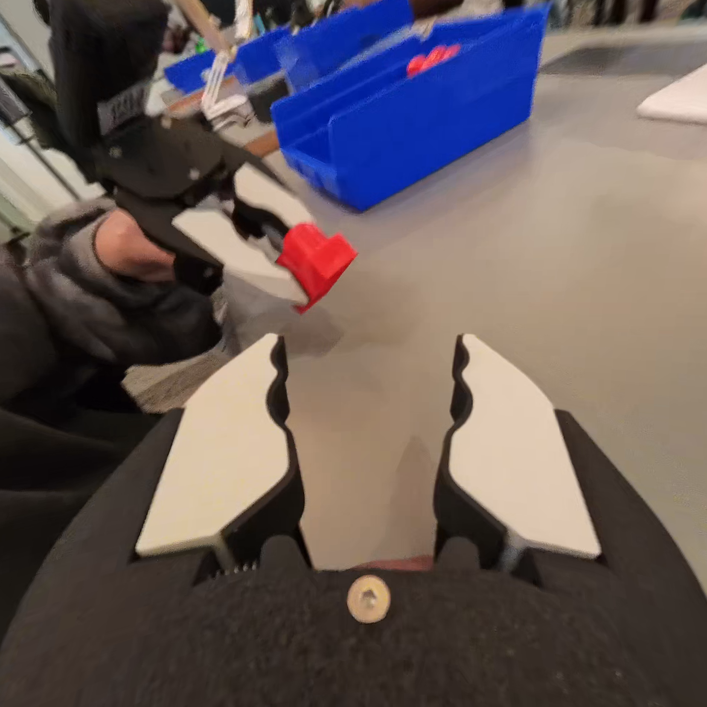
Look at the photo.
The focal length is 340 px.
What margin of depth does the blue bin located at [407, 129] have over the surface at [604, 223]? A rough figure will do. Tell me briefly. Just about 4in.
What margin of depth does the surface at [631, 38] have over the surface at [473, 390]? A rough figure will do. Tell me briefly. Just about 17in.
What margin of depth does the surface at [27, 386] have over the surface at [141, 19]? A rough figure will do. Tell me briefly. Just about 5in.
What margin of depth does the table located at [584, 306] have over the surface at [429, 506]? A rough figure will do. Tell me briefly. Just about 2in.
